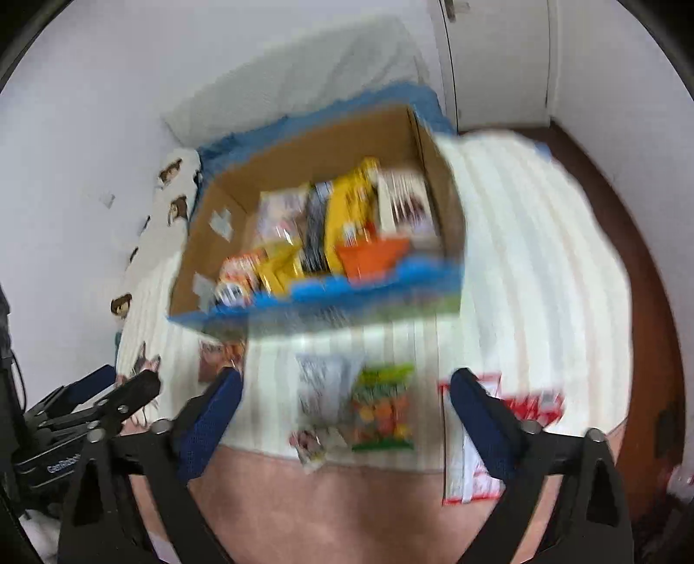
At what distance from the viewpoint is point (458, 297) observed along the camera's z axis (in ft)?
0.766

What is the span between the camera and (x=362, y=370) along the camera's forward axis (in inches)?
11.26

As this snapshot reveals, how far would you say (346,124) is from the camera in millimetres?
318

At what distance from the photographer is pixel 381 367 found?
0.919 ft

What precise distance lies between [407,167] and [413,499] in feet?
1.465

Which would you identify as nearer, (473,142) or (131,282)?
(473,142)

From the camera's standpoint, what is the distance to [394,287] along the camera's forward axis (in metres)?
0.206

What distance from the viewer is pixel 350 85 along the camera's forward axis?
1177mm

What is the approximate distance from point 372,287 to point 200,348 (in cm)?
32.7

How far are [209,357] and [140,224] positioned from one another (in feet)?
3.805

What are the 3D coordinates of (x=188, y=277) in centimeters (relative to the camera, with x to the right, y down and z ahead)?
(-22.5, -1.7, 34.2)

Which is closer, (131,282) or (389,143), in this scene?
(389,143)

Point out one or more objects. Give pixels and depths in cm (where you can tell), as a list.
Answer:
- white ribbed blanket [521, 260]: 25.6 cm
- white door [499, 61]

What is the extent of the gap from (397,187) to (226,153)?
4.657ft

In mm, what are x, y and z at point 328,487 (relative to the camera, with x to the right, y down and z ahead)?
(-17, 229, 246)

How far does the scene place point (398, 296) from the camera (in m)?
0.221

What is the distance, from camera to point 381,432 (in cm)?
25.1

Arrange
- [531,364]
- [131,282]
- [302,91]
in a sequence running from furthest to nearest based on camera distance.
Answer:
[302,91] > [131,282] > [531,364]
